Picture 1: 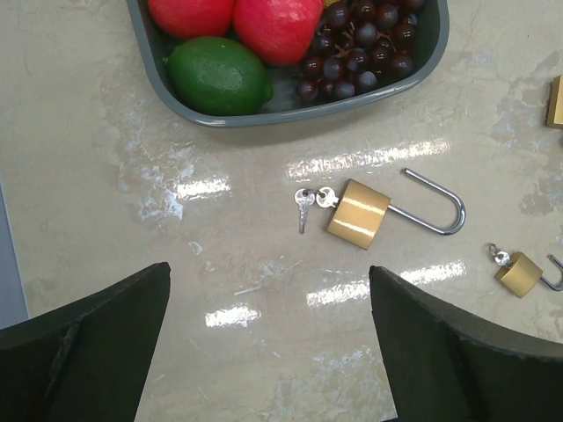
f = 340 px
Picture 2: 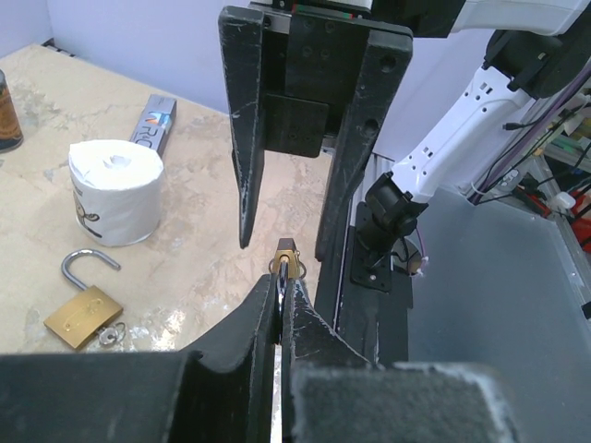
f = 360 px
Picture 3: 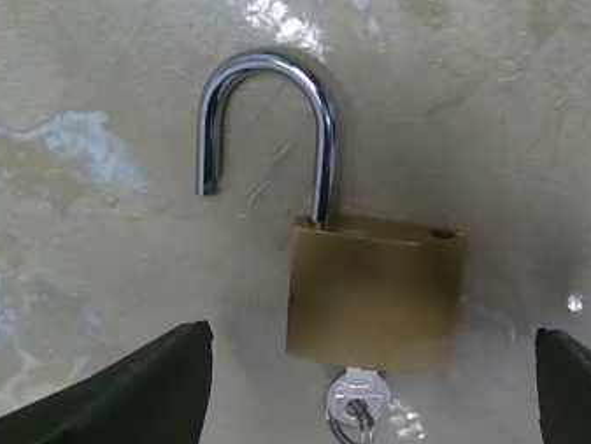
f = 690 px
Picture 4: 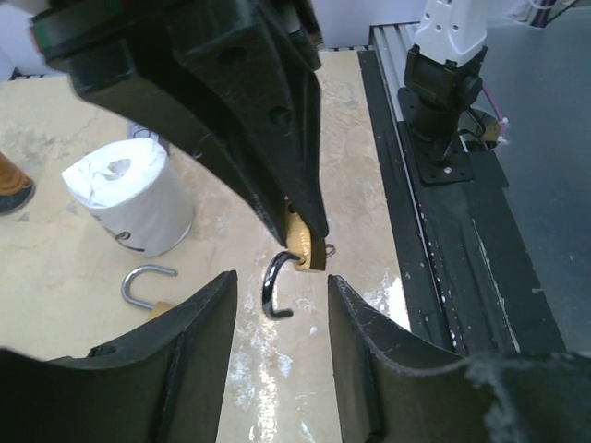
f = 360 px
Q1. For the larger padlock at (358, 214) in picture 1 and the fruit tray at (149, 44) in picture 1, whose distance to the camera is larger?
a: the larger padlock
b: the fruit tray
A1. a

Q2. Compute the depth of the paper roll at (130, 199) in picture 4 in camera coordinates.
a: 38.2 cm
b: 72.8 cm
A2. a

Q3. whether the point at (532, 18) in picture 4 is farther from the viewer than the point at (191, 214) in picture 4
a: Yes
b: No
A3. a

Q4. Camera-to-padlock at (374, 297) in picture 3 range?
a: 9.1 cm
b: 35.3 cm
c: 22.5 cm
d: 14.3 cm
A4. d

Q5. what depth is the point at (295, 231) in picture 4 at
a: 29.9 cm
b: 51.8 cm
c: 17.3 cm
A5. c

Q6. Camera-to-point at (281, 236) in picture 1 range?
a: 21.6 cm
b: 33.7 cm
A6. b

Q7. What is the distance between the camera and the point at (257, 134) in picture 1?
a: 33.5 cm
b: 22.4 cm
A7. a

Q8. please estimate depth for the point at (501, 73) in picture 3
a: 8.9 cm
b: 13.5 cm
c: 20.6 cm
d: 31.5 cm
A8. b

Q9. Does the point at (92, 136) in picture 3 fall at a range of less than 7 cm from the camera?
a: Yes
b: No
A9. b

